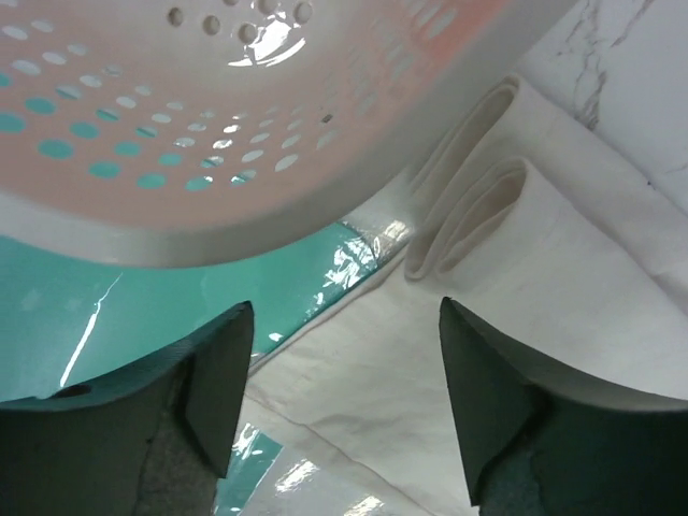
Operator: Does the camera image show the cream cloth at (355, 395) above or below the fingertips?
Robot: Below
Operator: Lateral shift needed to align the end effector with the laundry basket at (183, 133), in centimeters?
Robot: Left: 5.0 cm
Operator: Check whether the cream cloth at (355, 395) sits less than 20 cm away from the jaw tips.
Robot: Yep
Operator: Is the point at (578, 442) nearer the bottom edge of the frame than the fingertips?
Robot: Yep
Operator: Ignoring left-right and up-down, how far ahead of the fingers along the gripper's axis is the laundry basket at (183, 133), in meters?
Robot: 0.033 m
